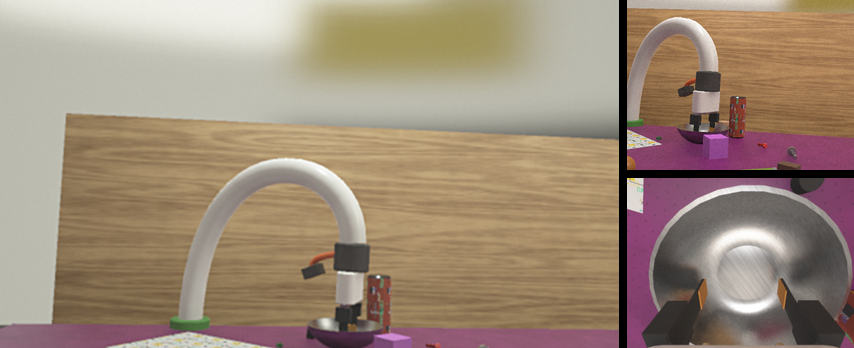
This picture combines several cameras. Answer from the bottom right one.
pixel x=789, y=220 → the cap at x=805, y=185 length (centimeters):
2.7
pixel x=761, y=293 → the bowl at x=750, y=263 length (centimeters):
4.0
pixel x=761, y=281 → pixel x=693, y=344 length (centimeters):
9.1
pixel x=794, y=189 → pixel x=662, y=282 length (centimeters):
13.5
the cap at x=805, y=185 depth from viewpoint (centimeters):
9.7
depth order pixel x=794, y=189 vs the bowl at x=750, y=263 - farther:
bowl at x=750, y=263
